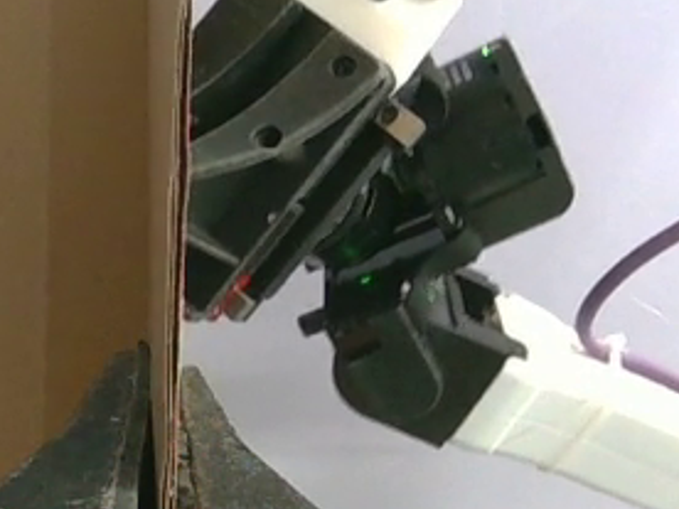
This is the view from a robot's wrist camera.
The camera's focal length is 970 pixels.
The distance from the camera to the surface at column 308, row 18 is 312 millimeters.
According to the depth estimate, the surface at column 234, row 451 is 104 millimeters from the camera.
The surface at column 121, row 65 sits 187 millimeters from the camera.
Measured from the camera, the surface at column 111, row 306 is 173 millimeters away.
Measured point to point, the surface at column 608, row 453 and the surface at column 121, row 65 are 333 millimeters apart.
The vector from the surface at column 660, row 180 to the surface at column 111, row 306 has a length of 638 millimeters.
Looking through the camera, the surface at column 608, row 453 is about 451 millimeters away.
